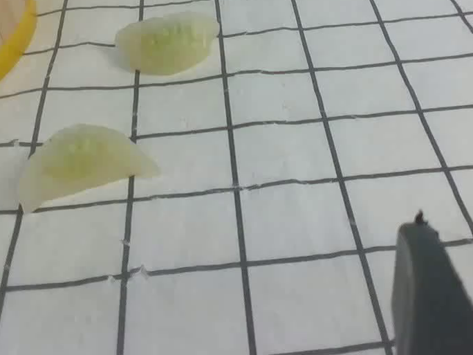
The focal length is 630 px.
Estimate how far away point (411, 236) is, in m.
0.104
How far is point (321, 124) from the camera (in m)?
0.308
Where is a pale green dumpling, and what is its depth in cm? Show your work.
Pixel: (89, 156)
Opposite edges: (20, 177), (135, 144)
Size in the image = √((135 - 20)² + (177 - 144)²) = 120 px
Actual size ≈ 5.4 cm
Depth = focal length · actual size / size in the image = 630 · 5.4 / 120 = 28.4 cm
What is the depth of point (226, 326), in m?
0.234
